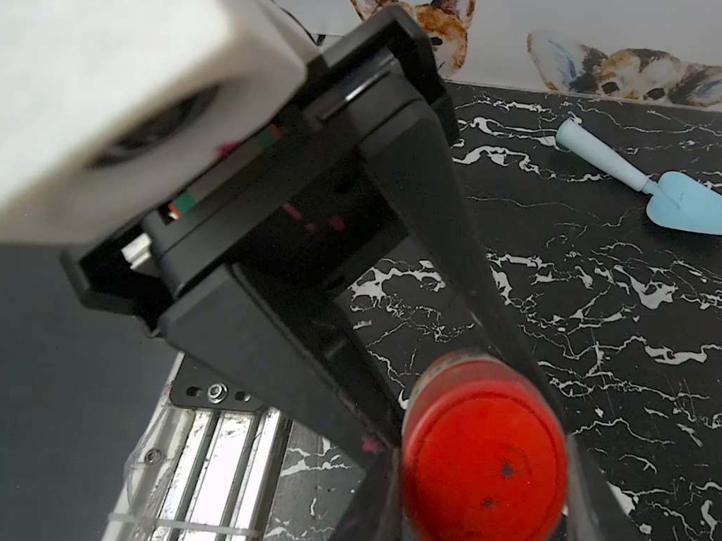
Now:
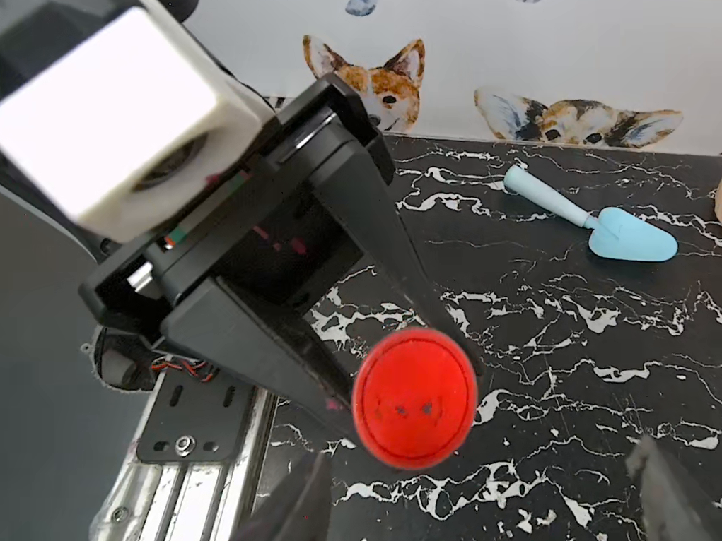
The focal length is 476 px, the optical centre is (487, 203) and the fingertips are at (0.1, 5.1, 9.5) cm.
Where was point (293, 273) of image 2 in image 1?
[328, 254]
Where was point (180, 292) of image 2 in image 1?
[184, 281]
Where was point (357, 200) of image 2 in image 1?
[416, 176]
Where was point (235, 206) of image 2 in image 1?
[261, 173]
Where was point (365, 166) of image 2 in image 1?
[431, 135]
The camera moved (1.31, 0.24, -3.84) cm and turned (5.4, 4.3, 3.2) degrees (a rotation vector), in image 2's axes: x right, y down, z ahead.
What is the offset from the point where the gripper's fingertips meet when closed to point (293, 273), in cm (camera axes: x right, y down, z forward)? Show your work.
In image 1: (328, 254)
Lens distortion: small, but non-square pixels can throw off triangulation
Depth ≈ 17.4 cm
Right of the camera ≈ -7.1 cm
Down from the camera ≈ 2.4 cm
From the fingertips = (right, down, depth) - fingertips = (-7.1, 2.4, 17.4) - (0.1, 5.1, 9.5) = (-7.2, -2.7, 7.9) cm
Between the fingers? no
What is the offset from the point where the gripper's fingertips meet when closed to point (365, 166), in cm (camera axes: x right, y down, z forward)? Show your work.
In image 1: (431, 135)
Lens distortion: small, but non-square pixels can throw off triangulation
Depth ≈ 15.3 cm
Right of the camera = (x - centre x) * depth / focal length = (365 - 487) * 15.3 / 476 = -3.9 cm
Down from the camera = (y - centre y) * depth / focal length = (166 - 203) * 15.3 / 476 = -1.2 cm
From the fingertips = (right, down, depth) - fingertips = (-3.9, -1.2, 15.3) - (0.1, 5.1, 9.5) = (-4.0, -6.3, 5.8) cm
Between the fingers? no
